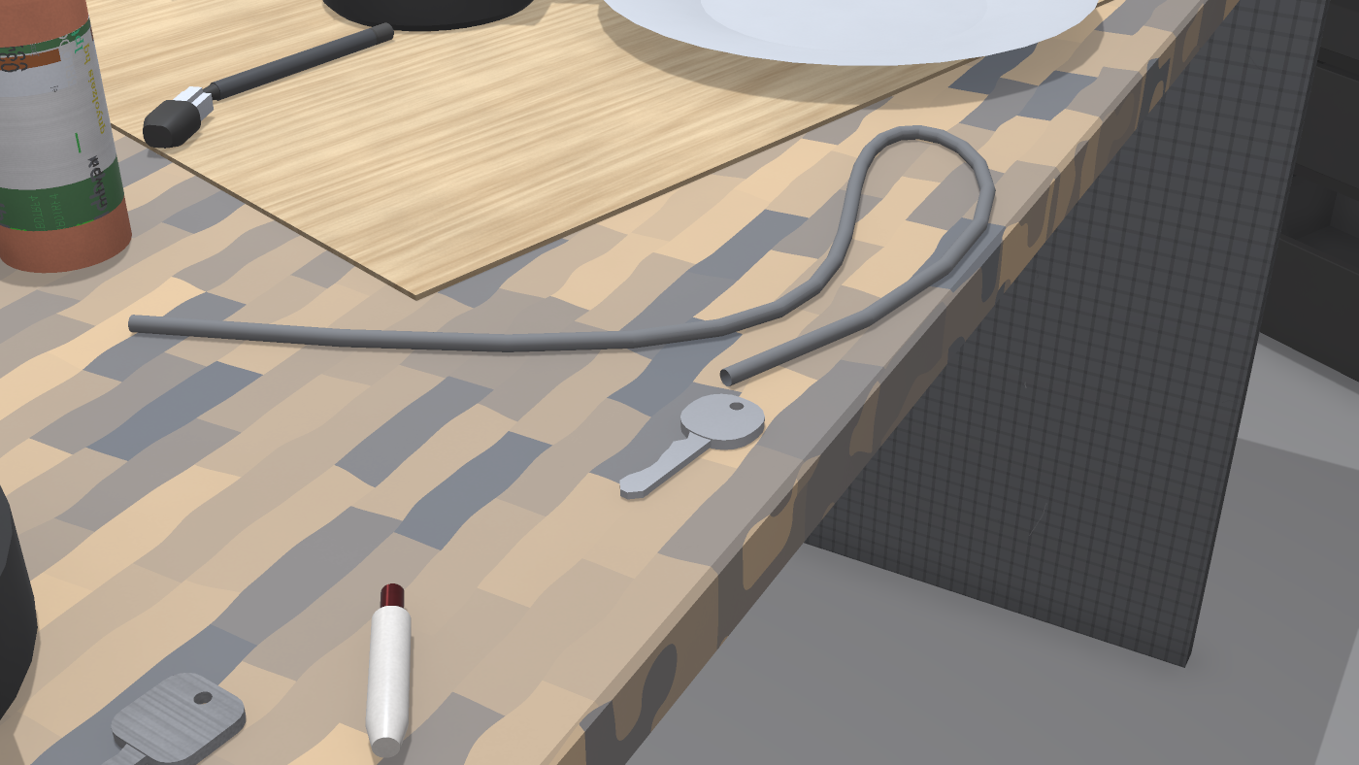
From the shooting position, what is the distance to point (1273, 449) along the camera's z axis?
158.6 centimetres

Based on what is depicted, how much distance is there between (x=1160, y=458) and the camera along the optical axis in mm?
1247

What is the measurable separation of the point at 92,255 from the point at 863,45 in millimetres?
320

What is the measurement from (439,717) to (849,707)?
96.4 cm

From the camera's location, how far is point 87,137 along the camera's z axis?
519 mm

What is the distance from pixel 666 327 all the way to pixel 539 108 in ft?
0.593

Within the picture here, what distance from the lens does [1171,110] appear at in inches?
43.94

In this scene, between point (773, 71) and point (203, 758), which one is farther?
point (773, 71)

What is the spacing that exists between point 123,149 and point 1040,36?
356 millimetres

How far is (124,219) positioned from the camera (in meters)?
0.546

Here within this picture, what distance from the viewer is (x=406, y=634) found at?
373mm

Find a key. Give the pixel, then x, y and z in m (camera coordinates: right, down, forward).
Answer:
[702,434], at (0.006, 0.014, 0.448)

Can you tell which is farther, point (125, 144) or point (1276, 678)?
point (1276, 678)

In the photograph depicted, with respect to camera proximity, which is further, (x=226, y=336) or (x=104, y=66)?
(x=104, y=66)

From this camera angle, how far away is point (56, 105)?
50.7cm

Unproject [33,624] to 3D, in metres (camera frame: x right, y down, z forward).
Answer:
(-0.146, 0.055, 0.376)

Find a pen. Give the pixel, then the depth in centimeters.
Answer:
(299, 62), 66.8 centimeters

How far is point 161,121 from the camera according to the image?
60.2 cm

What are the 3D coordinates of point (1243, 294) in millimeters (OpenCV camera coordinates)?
(391, -61, 1153)
